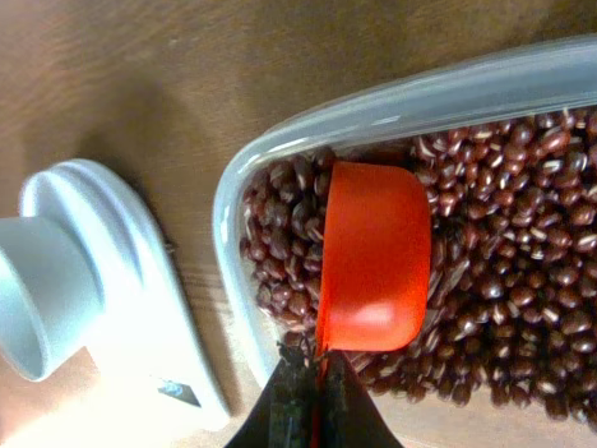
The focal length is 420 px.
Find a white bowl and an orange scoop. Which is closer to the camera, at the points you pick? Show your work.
White bowl: pixel (23, 268), depth ≈ 24.7 cm
Orange scoop: pixel (378, 216), depth ≈ 10.5 cm
Compare the depths: 10.5 < 24.7
Closer: orange scoop
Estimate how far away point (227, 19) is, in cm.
21.0
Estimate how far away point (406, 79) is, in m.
0.103
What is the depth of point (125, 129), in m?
0.287
